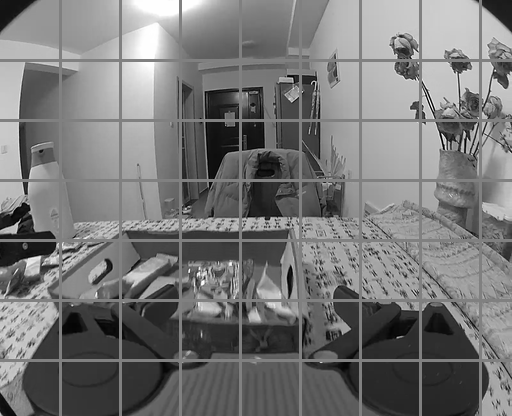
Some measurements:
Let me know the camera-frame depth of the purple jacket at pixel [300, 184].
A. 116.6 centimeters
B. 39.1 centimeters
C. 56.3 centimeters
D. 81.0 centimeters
A. 116.6 centimeters
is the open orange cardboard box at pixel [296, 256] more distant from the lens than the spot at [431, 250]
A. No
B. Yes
A. No
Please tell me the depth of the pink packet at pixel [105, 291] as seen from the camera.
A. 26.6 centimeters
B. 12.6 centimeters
A. 26.6 centimeters
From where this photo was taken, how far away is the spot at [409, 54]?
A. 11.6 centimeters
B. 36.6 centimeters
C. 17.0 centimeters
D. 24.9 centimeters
B. 36.6 centimeters
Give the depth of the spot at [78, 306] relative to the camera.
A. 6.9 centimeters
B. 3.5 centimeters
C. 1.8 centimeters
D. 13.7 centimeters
A. 6.9 centimeters
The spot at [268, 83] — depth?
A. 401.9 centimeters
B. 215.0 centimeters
A. 401.9 centimeters
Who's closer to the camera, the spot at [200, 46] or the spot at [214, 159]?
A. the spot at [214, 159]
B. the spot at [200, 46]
B. the spot at [200, 46]
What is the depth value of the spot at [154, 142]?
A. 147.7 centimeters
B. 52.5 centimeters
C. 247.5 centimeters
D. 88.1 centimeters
C. 247.5 centimeters
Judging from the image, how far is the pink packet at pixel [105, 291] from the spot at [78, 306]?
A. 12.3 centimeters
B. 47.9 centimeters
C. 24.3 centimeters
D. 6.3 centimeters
C. 24.3 centimeters
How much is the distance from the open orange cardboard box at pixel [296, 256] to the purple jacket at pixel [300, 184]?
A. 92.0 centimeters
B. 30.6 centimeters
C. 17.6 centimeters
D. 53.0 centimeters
A. 92.0 centimeters
